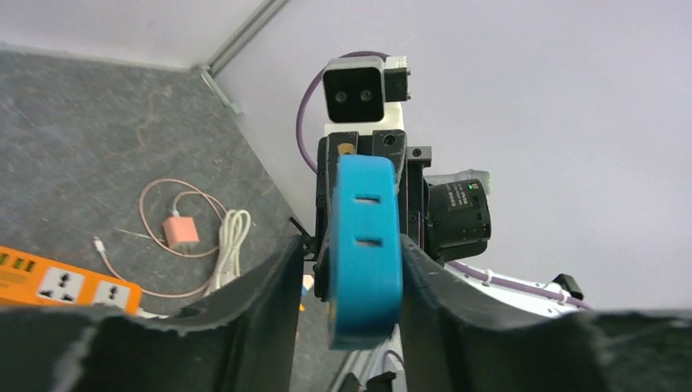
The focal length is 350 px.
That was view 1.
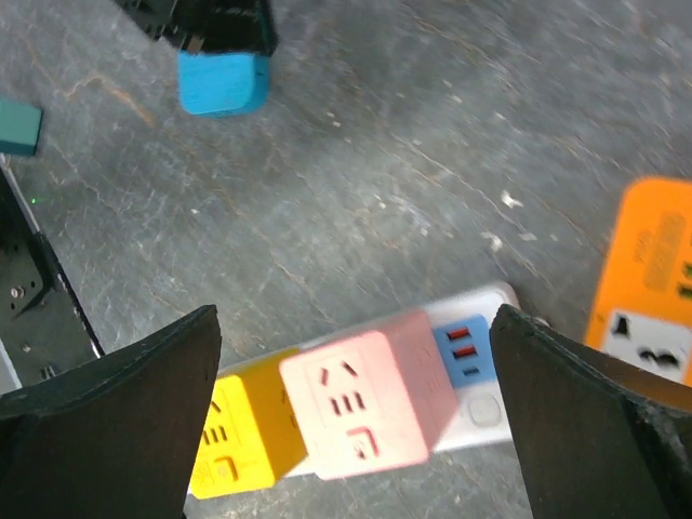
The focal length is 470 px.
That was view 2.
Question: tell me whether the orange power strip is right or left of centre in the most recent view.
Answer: right

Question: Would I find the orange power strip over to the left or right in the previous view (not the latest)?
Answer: left

